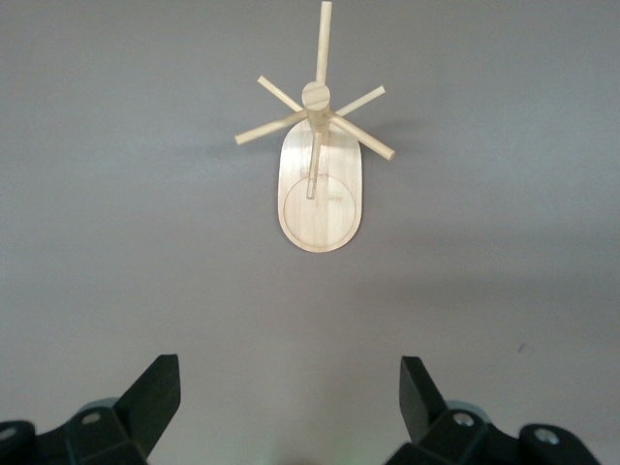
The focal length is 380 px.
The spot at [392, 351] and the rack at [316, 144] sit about 393mm from each other.
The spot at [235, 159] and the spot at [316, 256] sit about 209mm from each other.
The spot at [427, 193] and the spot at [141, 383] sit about 563mm from each other.
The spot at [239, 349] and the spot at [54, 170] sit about 439mm from each other.
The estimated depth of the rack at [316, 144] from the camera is 460mm.
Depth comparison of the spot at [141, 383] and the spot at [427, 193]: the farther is the spot at [427, 193].
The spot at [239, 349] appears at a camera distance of 664mm.
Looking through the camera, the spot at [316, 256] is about 637mm away.
